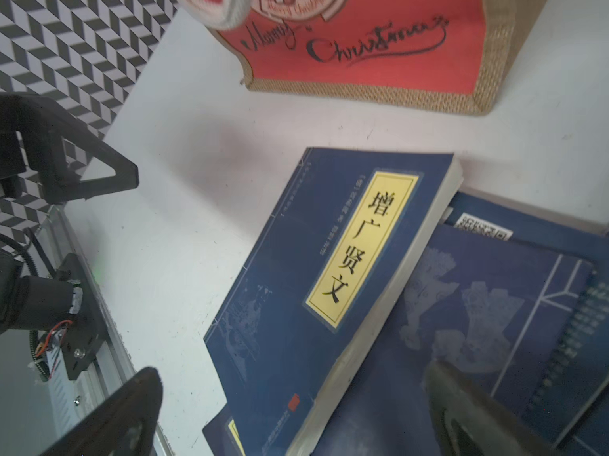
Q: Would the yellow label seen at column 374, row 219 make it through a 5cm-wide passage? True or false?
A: true
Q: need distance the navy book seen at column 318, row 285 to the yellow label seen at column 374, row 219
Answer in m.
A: 0.049
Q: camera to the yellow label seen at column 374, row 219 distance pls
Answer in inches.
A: 6.1
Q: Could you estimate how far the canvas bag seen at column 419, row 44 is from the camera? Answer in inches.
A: 6.7
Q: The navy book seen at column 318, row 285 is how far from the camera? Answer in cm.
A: 16.2
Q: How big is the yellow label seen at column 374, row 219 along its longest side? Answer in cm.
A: 9.0
